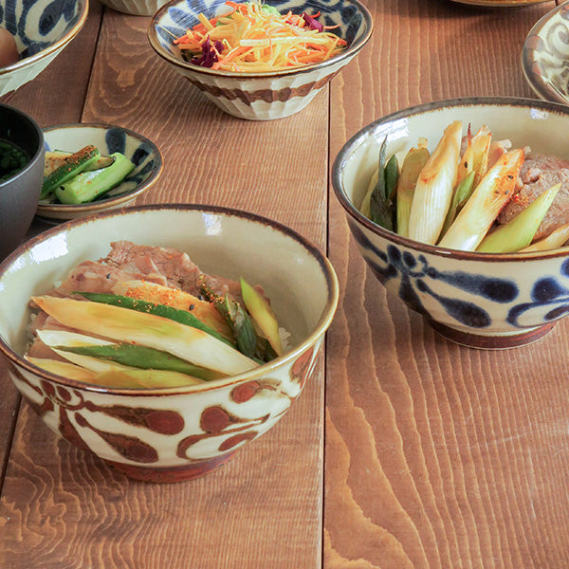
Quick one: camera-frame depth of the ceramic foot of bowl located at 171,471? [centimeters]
58.8
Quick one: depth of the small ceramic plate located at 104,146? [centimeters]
81.3
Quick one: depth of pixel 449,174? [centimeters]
66.9
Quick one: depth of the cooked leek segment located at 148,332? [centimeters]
57.5
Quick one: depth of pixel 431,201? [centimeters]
65.6
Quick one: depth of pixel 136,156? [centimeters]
80.0
